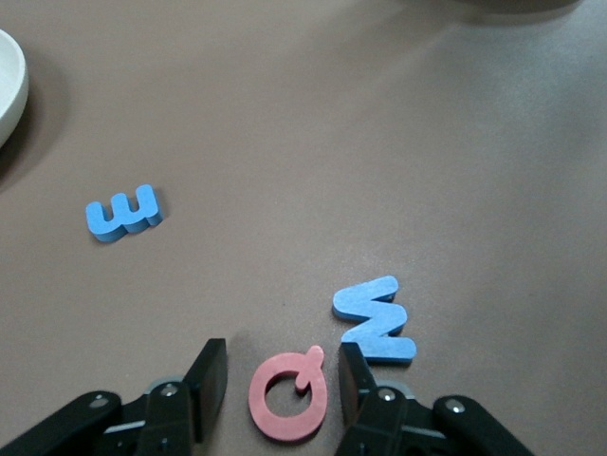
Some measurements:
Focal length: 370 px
<question>When you look at this picture and think about how far things are from the camera, which would you say is nearer, pixel (29, 264) or pixel (138, 395)?</question>
<answer>pixel (138, 395)</answer>
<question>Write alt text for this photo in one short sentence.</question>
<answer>A black robot gripper reaches toward colourful toy letters on a plain greyish-brown surface.</answer>
<question>Give me the depth of the blue letter located at (375, 317).</question>
<answer>161 mm</answer>
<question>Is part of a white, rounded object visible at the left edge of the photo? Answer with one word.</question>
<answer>Yes</answer>
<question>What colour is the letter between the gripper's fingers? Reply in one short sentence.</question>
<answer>The letter between the gripper's fingers is a pinkish red.</answer>
<question>How far is the blue letter located at (375, 317) to the flat red letter located at (287, 396)?</question>
<answer>49 mm</answer>
<question>Which is nearer in depth, the flat red letter located at (287, 396) or pixel (122, 132)?</question>
<answer>the flat red letter located at (287, 396)</answer>
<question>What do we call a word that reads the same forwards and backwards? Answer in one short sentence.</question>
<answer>A word that reads the same in both directions is called a palindrome.</answer>
